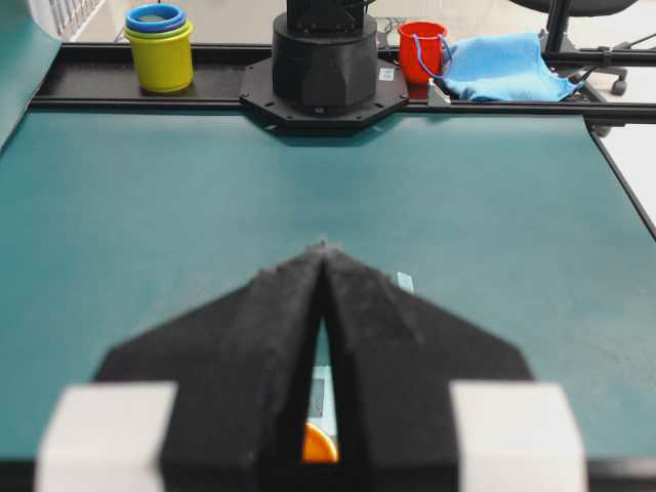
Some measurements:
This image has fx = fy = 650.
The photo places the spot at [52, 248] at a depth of 597 mm.
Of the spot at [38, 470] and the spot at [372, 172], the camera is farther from the spot at [372, 172].
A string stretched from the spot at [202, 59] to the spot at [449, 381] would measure 952 mm.
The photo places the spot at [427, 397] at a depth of 64 mm.
